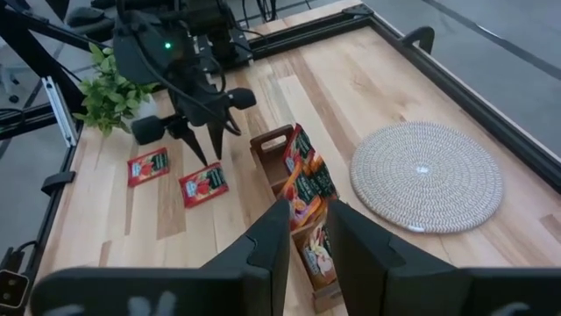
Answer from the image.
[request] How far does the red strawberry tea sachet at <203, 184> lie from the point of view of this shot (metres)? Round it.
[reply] Close to 0.47 metres.
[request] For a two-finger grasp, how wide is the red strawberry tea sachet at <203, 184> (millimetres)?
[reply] Around 72 millimetres across.
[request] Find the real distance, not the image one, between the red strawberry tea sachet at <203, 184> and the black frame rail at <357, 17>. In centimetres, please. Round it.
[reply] Best guess: 56 centimetres.
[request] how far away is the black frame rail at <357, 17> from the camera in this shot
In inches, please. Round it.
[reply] Looks like 28 inches.
